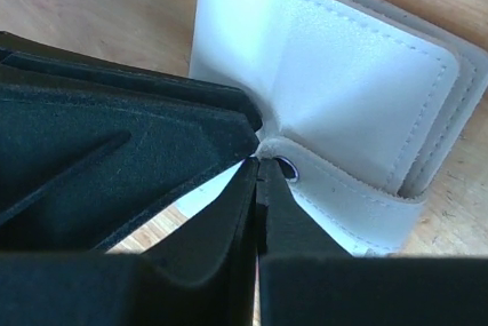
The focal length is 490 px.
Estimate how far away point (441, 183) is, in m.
0.137
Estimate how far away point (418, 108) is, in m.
0.117
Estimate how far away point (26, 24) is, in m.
0.212
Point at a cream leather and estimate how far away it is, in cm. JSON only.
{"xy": [366, 82], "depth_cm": 12.2}
